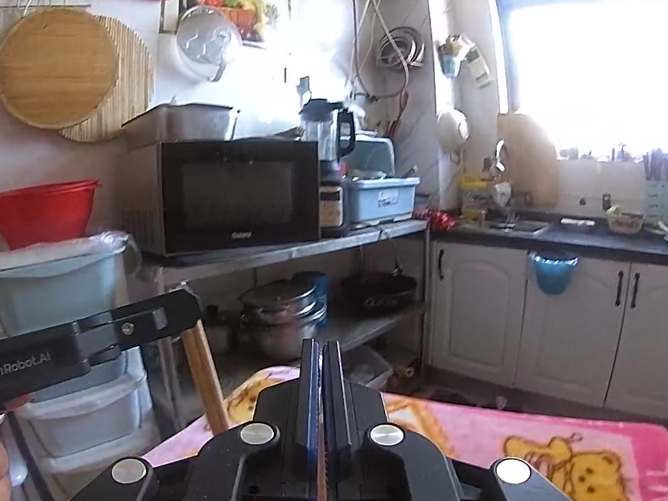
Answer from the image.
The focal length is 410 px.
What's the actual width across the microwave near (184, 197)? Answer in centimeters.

25.1cm.

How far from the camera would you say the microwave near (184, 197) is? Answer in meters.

0.881m.

